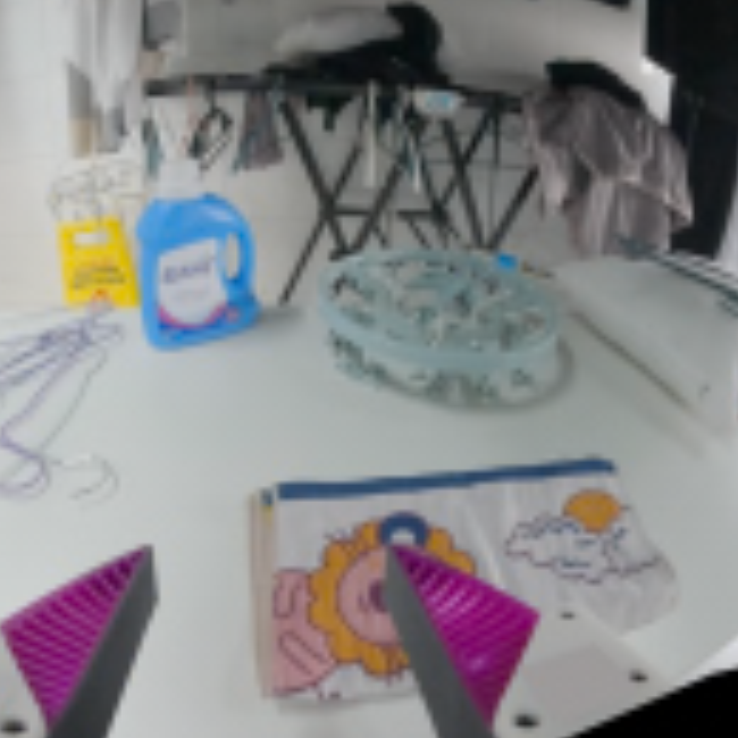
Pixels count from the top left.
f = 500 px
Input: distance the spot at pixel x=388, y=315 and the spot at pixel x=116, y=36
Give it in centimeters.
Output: 77.9
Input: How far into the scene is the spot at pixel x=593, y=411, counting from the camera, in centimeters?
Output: 57.0
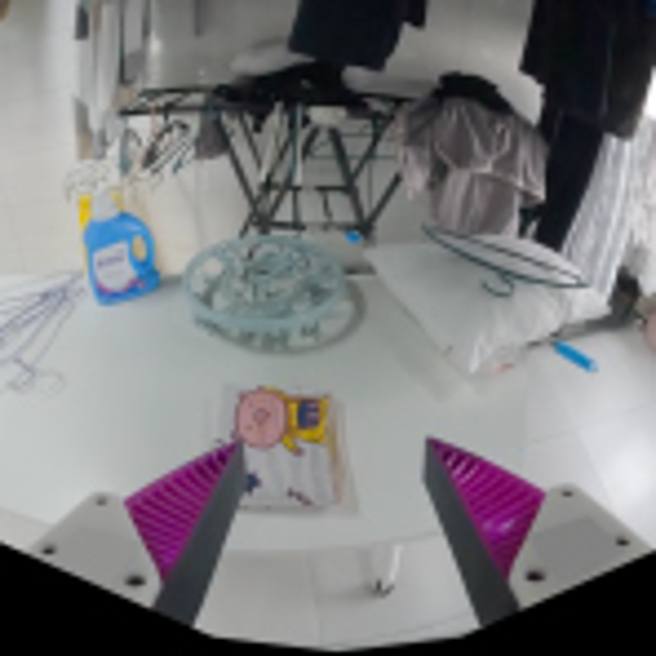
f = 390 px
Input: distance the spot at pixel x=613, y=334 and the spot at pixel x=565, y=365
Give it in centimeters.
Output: 74.5
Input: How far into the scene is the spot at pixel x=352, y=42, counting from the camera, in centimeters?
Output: 38.1
